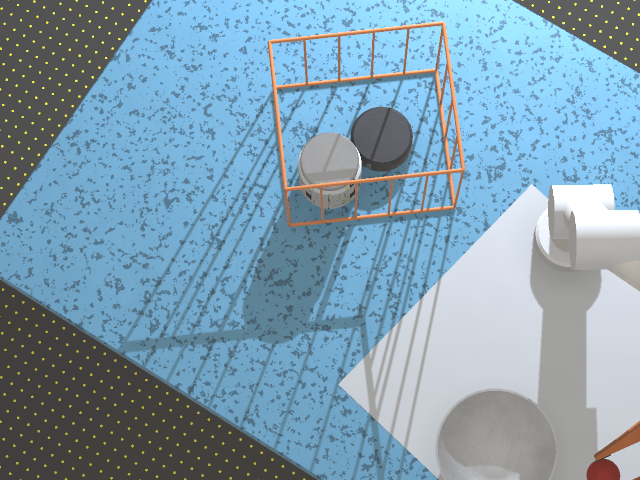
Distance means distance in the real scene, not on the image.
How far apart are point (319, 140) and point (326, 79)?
15.4cm

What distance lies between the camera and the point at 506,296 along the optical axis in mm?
2383

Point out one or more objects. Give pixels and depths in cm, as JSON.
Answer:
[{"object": "jar", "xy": [329, 167], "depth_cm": 233.0}]

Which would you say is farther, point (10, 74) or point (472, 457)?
point (10, 74)

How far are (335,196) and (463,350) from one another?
0.882ft

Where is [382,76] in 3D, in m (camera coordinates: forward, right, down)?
(2.456, 0.087, -0.228)

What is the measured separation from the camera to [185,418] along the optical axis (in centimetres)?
298.7

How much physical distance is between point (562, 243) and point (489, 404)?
23.4cm

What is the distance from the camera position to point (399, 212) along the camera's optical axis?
7.899 ft

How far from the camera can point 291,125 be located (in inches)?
96.30

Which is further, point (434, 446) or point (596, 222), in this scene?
point (434, 446)

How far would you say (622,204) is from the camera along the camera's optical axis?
241.3cm

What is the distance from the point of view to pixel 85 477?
2.964m

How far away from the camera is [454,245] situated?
94.54 inches

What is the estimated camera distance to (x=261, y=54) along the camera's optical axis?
2472mm

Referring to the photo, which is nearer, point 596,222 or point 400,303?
point 596,222

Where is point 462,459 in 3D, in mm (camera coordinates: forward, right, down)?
(2325, 188, 290)

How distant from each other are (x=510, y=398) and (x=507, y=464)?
0.088m
